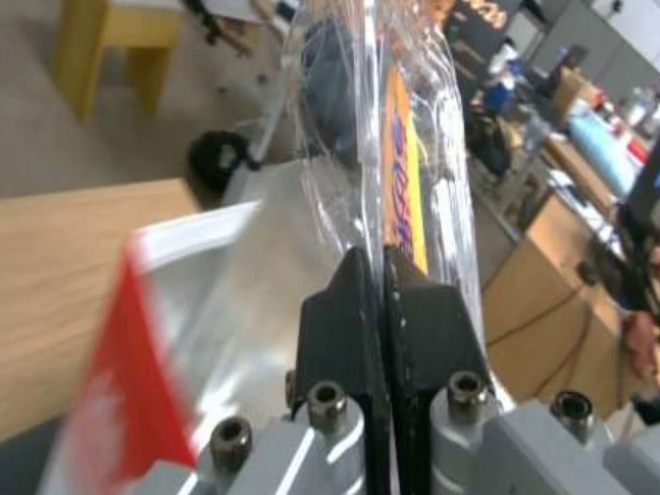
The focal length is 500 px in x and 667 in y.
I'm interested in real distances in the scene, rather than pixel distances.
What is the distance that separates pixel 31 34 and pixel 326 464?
90.67 inches

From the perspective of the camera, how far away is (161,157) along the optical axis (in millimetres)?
1970

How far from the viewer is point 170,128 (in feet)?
6.932

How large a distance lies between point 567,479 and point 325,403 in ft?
0.139

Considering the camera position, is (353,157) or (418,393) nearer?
(418,393)

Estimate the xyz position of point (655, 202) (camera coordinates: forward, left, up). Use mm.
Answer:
(1437, -953, 98)

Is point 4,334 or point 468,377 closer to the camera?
point 468,377

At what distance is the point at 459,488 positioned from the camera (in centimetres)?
9.4

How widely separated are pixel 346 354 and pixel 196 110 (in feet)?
7.625

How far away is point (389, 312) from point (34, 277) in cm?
55.7

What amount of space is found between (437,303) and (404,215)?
0.120 ft

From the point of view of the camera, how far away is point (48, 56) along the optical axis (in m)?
1.938

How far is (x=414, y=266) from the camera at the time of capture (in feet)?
0.433

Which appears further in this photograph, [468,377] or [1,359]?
[1,359]

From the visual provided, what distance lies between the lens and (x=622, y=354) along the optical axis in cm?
138.2

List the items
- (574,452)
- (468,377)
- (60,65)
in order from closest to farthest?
1. (574,452)
2. (468,377)
3. (60,65)

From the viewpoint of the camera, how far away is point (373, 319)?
0.119 m

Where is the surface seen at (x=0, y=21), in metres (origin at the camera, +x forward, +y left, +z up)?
(1.895, 1.271, 0.653)

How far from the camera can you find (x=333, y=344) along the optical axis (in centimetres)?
11.1

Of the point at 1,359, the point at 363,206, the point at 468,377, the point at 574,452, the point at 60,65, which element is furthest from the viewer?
the point at 60,65

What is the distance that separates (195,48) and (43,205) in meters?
2.165

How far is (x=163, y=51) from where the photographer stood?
6.440ft

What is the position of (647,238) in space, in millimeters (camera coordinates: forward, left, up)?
(1436, -928, 20)
